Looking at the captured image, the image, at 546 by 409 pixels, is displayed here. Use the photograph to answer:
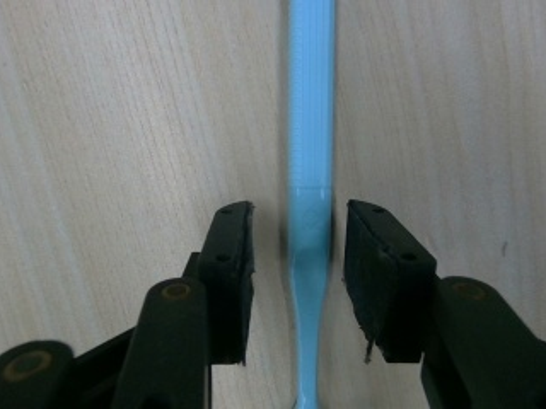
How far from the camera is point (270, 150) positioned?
0.114m

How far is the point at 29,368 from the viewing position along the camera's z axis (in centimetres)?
5.4

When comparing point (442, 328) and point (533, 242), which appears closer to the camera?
point (442, 328)

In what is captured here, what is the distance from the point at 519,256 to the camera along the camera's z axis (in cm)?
11.8

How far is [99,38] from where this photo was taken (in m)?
0.110

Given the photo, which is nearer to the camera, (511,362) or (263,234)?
(511,362)

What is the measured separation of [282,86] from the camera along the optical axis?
112 millimetres

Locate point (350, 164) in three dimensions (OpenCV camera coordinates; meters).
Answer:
(0.024, -0.012, 0.115)

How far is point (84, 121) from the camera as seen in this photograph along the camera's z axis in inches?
4.44

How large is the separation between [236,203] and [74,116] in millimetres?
57

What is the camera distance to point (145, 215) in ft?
0.382

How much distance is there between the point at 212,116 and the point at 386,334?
0.254 feet

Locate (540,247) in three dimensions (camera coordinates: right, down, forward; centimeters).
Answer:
(8.5, 1.4, 11.8)

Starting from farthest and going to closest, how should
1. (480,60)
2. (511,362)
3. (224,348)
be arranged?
1. (480,60)
2. (224,348)
3. (511,362)

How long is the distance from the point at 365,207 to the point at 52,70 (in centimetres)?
10.1

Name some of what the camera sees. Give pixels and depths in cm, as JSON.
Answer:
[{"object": "blue toothbrush", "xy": [309, 154], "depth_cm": 10.9}, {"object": "worktop", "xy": [81, 128], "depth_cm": 11.3}]

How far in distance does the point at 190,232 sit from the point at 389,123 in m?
0.071

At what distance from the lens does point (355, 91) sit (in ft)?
0.367
